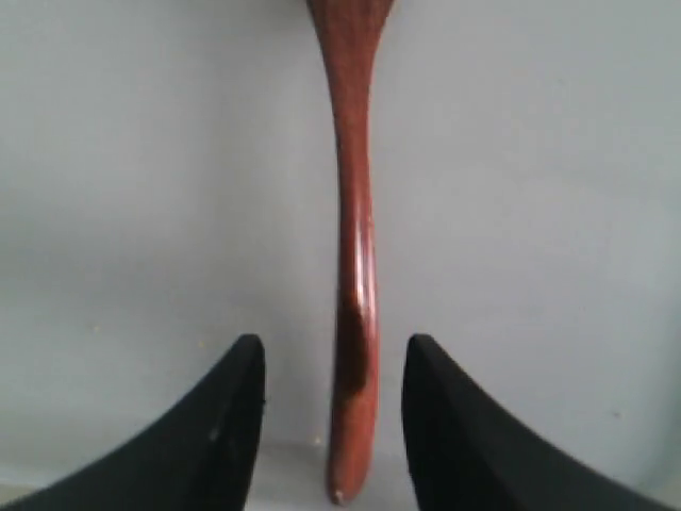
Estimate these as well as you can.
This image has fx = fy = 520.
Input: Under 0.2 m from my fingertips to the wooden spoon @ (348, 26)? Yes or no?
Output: yes
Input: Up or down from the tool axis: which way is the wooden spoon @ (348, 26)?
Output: up
